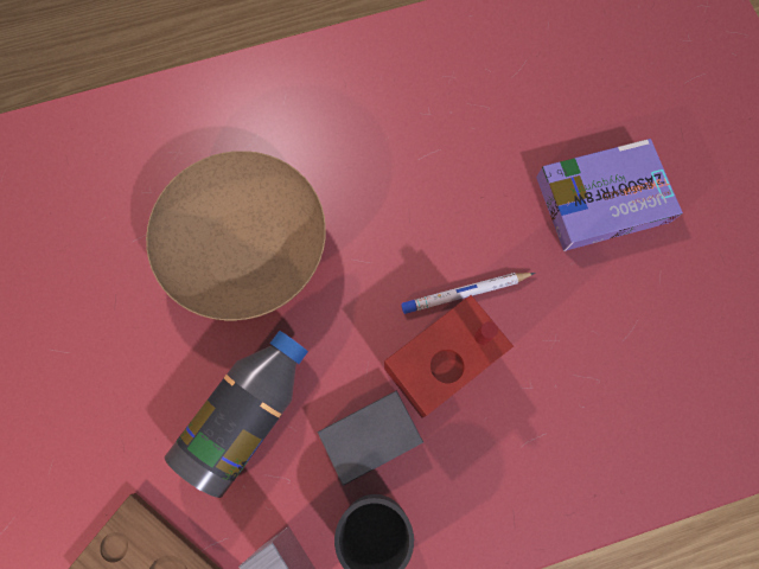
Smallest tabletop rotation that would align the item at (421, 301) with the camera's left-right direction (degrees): 15
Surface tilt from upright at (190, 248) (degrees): 51
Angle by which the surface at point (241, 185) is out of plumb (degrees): 48
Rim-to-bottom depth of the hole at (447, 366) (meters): 0.009
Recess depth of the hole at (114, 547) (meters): 0.003
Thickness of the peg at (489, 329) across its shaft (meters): 0.012
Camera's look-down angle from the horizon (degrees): 75
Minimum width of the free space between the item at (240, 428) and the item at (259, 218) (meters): 0.017
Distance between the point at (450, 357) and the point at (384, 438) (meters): 0.084
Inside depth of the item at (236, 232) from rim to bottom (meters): 0.043
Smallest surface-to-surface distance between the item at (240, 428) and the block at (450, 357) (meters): 0.064
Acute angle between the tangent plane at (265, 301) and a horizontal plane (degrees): 45
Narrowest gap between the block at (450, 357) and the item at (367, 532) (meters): 0.068
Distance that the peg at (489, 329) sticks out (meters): 0.032
